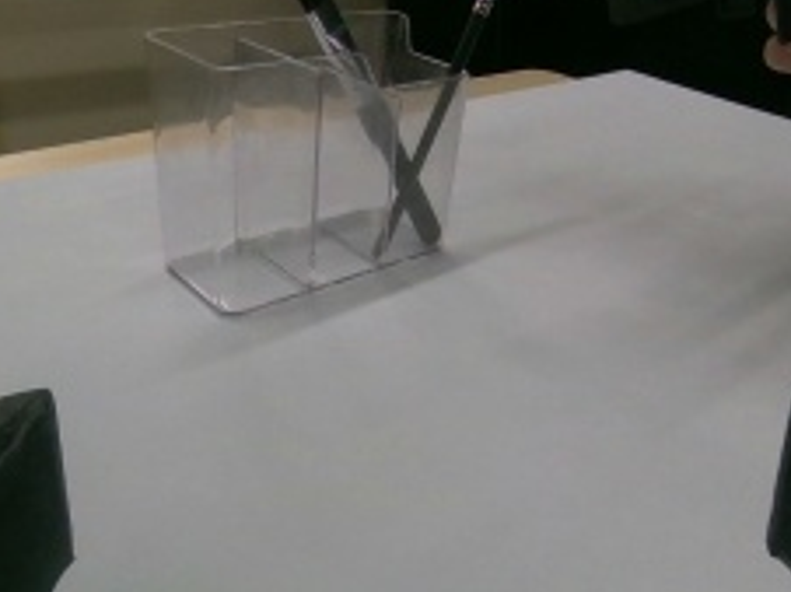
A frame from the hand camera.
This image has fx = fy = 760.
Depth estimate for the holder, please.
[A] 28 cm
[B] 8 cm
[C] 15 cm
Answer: [A] 28 cm
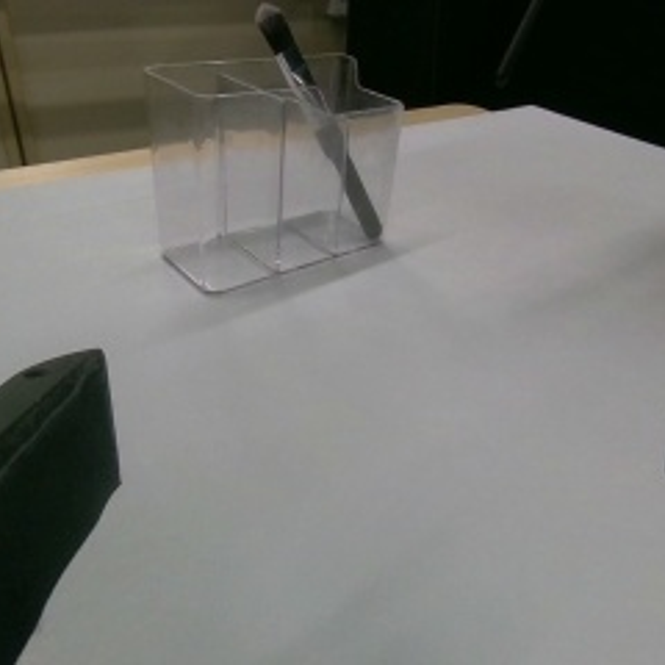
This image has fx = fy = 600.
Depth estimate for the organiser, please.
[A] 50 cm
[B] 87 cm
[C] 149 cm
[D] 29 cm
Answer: [D] 29 cm
